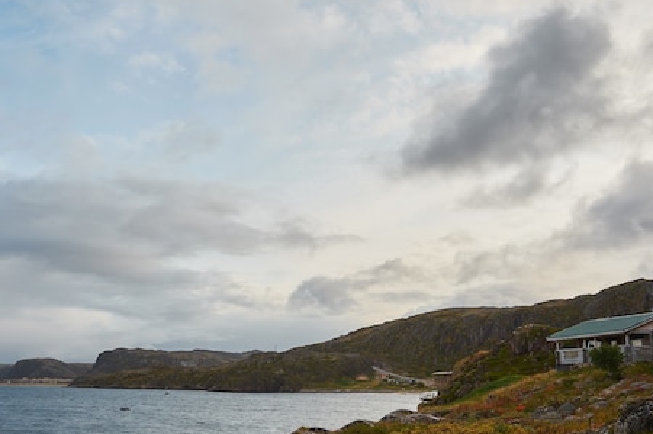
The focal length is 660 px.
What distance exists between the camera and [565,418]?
39923 millimetres

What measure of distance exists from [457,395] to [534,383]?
773 inches

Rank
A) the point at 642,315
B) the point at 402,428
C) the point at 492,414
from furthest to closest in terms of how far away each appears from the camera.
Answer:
the point at 642,315 > the point at 492,414 > the point at 402,428

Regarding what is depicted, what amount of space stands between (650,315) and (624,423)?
57125 millimetres

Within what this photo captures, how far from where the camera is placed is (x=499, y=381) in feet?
240

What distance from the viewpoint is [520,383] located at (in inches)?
2432

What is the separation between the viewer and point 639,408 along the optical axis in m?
16.1

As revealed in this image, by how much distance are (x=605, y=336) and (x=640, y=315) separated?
4.47 metres

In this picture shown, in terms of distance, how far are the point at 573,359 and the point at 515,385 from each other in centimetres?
1181

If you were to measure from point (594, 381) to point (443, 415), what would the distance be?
41.8 ft

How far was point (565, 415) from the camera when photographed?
4131 centimetres

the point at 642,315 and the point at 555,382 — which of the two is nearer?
the point at 555,382

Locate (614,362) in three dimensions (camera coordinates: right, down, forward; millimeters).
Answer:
(23680, 11941, 53190)

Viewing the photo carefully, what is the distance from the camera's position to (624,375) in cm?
5376

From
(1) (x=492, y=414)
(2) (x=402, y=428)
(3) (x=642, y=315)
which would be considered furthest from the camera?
(3) (x=642, y=315)

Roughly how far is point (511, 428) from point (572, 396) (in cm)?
1818

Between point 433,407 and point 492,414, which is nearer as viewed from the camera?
point 492,414

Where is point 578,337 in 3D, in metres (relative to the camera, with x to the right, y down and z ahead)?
(28.45, 13.63, 73.25)

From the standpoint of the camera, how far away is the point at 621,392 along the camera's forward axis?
1784 inches

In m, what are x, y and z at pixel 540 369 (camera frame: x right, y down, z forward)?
(25.80, 18.38, 78.10)

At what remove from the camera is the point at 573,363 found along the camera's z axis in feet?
228

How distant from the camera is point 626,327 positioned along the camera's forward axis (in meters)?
66.2
